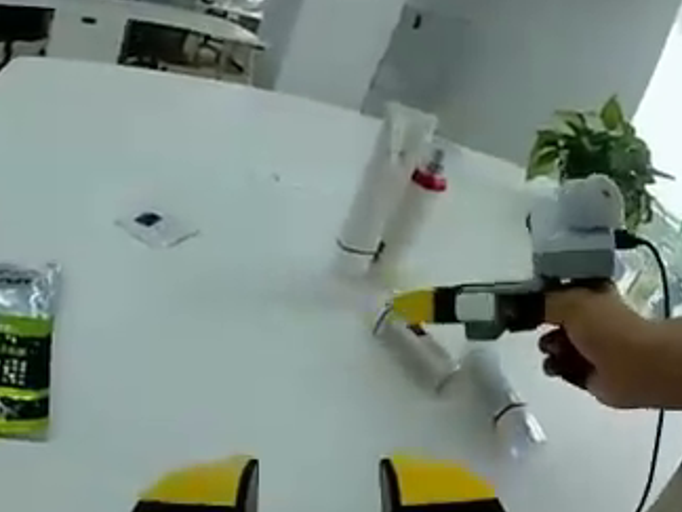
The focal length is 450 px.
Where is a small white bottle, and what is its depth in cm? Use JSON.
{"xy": [426, 190], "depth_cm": 43.1}
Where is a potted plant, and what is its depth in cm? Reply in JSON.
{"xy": [584, 144], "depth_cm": 92.2}
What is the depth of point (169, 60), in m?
2.936
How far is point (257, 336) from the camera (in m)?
0.350
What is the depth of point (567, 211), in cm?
27.5
